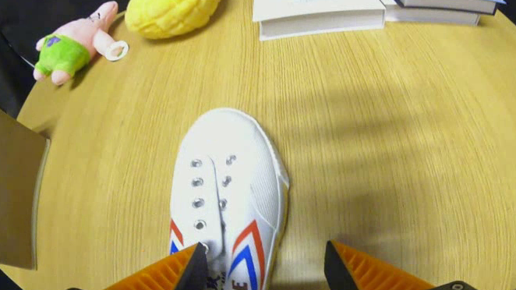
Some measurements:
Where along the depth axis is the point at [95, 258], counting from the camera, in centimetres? 22.7 centimetres
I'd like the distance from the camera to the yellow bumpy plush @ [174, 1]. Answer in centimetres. 29.0 centimetres
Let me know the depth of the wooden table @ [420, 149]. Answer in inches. 7.4 inches
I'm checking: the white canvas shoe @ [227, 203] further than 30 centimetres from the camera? nope
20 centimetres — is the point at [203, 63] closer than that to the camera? nope
